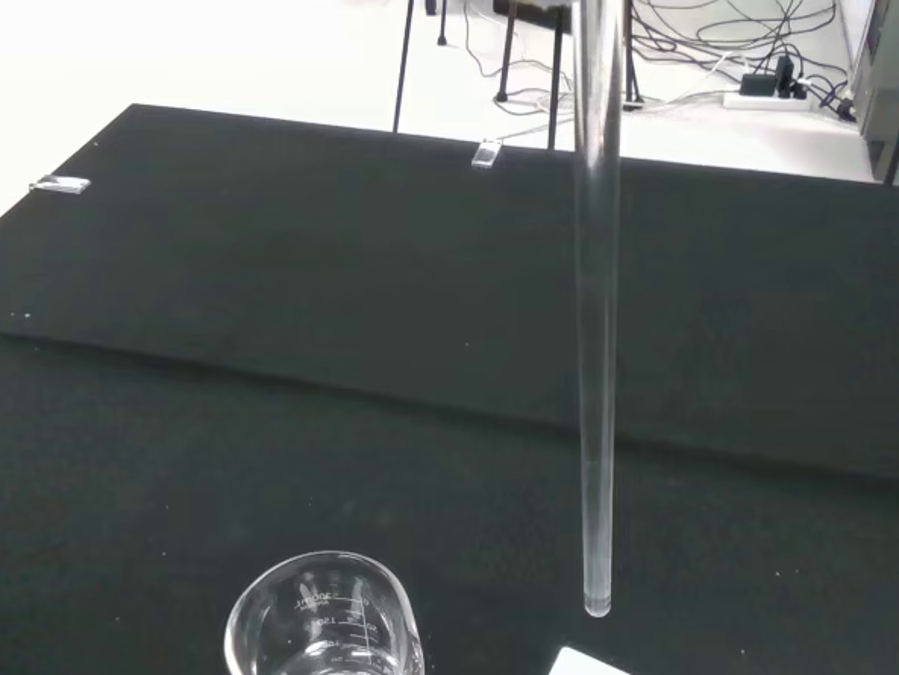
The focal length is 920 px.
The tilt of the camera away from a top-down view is 50°.
